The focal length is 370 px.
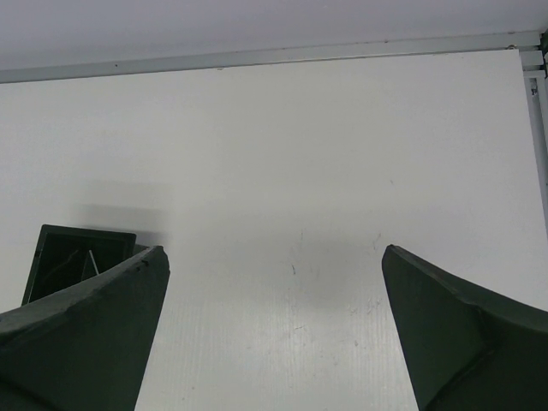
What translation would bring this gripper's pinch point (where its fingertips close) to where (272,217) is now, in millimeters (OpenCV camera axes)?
(-3, -3, 321)

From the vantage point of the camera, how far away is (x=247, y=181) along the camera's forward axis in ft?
1.60

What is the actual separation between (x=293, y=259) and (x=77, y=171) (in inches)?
13.23

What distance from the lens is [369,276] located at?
17.09 inches

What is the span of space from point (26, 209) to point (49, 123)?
0.13 metres

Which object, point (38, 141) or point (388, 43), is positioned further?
point (38, 141)

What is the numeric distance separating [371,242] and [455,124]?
18.6cm

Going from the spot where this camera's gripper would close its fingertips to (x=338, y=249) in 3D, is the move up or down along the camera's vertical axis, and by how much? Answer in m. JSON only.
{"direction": "down", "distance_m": 0.034}

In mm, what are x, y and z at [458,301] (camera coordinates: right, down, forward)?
(45, 23, 88)

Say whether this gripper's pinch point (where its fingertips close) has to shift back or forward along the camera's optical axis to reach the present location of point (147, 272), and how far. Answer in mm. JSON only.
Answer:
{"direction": "back", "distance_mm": 24}

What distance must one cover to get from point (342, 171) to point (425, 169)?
0.10 metres

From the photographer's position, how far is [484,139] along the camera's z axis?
453mm

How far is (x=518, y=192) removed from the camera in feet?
1.42

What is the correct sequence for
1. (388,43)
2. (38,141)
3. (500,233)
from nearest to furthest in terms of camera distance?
(500,233), (388,43), (38,141)

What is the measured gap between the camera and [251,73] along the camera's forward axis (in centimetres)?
52.6

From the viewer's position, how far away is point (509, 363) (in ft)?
0.23

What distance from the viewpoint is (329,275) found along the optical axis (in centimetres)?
44.2

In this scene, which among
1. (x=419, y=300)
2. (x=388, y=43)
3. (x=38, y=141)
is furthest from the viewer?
(x=38, y=141)

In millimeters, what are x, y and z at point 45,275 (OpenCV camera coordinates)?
(-267, 82, 432)

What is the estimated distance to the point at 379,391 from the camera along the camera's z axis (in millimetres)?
403

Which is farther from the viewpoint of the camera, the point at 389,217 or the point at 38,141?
the point at 38,141

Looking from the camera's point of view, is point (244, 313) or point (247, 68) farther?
point (247, 68)

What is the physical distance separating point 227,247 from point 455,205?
283 millimetres

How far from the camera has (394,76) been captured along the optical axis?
1.612 feet

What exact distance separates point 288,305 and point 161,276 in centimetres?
31.9

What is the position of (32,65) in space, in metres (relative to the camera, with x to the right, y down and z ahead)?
(-0.380, -0.220, 0.584)

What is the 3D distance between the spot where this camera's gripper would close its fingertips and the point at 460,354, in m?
0.08
